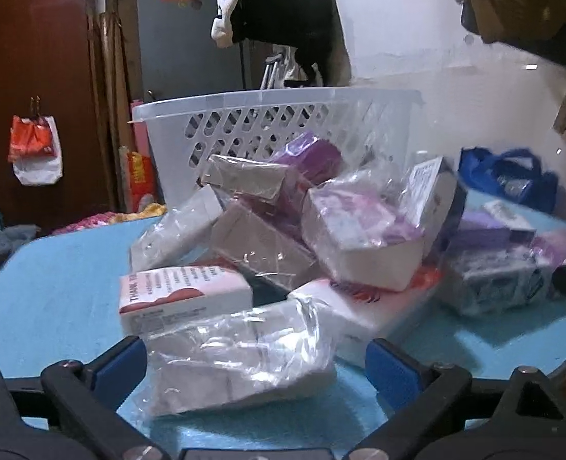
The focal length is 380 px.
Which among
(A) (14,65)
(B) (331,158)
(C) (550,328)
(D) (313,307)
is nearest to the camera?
(D) (313,307)

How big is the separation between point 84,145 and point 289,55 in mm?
1456

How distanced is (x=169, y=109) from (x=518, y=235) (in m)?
0.285

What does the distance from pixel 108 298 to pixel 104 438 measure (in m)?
0.206

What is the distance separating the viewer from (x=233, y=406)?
0.140 metres

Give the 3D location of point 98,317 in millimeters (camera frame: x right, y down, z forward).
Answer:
(-119, 55, 222)

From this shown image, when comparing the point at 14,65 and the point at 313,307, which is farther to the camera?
the point at 14,65

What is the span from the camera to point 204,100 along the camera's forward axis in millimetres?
299

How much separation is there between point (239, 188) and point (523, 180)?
0.706 m

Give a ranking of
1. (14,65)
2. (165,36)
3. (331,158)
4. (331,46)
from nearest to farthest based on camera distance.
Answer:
1. (331,158)
2. (331,46)
3. (14,65)
4. (165,36)

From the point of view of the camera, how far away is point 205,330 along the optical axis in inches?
5.97

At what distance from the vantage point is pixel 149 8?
229.6 centimetres

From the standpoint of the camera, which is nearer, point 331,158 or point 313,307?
point 313,307

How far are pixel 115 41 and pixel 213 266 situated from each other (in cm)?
282.2

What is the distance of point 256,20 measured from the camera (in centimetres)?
129.1

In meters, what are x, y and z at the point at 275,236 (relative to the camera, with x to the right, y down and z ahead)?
(-0.004, 0.003, 0.205)

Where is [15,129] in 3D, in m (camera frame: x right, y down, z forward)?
(-1.654, -0.669, 1.909)

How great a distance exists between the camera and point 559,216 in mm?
669

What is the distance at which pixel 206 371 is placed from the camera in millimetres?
142

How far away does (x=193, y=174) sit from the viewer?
0.327 meters

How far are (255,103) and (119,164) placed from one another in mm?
2425

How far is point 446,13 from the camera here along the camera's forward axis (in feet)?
2.795

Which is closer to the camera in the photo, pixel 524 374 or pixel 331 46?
pixel 524 374
